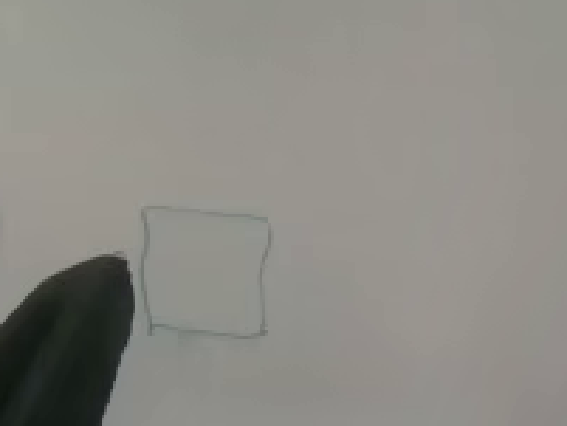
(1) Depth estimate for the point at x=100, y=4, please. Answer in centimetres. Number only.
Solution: 38.2
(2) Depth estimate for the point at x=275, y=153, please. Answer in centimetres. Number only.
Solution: 37.1
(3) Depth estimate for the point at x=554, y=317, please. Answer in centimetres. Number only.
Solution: 35.7
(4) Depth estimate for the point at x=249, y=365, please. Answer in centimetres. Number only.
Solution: 36.3
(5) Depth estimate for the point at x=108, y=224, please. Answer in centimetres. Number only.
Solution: 37.2
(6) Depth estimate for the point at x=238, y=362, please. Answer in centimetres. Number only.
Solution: 36.3
